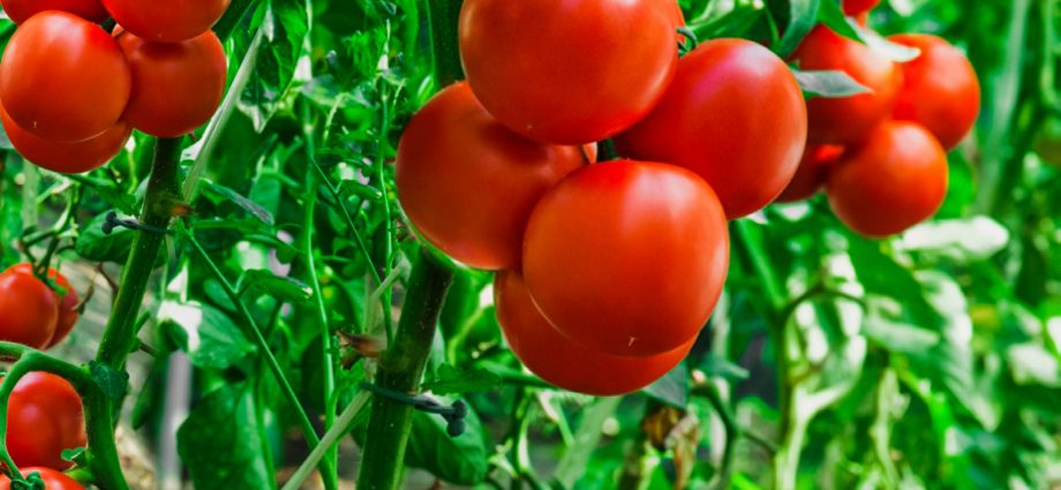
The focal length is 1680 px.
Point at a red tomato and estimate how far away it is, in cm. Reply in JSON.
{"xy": [626, 257], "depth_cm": 57.0}
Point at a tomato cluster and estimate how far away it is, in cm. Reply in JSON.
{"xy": [886, 129], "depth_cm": 91.7}
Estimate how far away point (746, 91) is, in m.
0.601
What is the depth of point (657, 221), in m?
0.568
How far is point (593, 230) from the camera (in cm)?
56.9
